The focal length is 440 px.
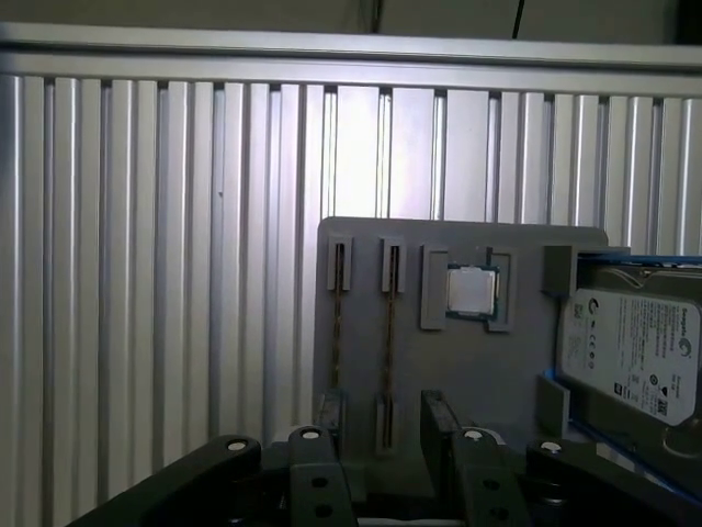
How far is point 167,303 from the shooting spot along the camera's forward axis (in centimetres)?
31.2

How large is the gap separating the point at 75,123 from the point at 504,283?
0.324 m

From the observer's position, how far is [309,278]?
1.021 ft

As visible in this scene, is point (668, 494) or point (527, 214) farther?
point (527, 214)

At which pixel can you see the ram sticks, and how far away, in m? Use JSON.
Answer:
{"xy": [391, 329], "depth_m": 0.303}

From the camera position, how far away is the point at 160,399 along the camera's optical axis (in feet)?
1.032

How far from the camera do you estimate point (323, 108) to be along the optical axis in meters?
0.309

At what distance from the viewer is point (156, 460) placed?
0.315 meters

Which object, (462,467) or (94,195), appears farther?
(94,195)

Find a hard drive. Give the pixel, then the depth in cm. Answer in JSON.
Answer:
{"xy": [632, 352], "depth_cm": 22.9}

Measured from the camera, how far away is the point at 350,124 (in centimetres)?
30.9

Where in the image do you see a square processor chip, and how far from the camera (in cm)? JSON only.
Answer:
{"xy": [472, 292], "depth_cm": 29.8}

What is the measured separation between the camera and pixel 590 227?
0.310m

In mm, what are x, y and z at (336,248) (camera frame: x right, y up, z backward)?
(-10, 13, -284)

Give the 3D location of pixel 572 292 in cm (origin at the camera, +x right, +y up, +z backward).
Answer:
(13.8, -1.5, -27.0)

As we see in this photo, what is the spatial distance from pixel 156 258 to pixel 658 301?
1.019ft

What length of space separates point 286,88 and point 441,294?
0.597 ft

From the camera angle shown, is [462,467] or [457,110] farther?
[457,110]

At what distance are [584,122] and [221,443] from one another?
0.324 metres

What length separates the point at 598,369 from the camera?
0.256 metres
